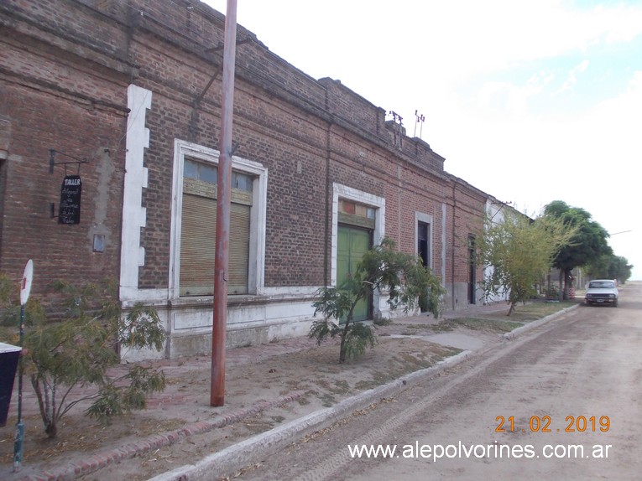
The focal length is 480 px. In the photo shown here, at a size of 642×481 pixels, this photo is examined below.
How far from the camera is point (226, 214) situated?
5.77 metres

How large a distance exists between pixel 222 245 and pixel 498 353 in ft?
26.4

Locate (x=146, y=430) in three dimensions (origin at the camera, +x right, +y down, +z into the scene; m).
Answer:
(-1.71, 1.86, 4.72)

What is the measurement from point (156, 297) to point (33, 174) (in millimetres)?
2674

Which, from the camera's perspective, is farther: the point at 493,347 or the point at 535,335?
the point at 535,335

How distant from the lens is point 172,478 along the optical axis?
12.7 feet

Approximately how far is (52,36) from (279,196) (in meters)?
5.42

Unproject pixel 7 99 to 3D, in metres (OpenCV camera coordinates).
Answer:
(-4.09, -1.85, 6.29)

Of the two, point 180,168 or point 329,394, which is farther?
point 180,168

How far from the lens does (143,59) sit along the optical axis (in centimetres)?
807

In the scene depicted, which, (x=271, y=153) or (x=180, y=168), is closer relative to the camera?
(x=180, y=168)

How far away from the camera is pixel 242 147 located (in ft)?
32.8

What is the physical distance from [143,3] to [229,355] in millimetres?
6285

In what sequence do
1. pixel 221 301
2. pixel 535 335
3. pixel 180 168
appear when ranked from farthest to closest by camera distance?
pixel 535 335, pixel 180 168, pixel 221 301

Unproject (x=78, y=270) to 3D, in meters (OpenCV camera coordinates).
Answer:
(-3.54, 0.43, 7.01)

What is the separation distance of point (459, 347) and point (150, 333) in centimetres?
838

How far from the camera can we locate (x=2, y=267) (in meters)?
6.15

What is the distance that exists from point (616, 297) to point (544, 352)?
70.9 feet

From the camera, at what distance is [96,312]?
14.5 ft

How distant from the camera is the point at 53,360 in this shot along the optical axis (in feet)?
12.3

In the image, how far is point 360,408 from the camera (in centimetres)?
647

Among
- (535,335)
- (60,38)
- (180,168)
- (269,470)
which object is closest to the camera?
(269,470)

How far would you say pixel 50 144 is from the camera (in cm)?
675
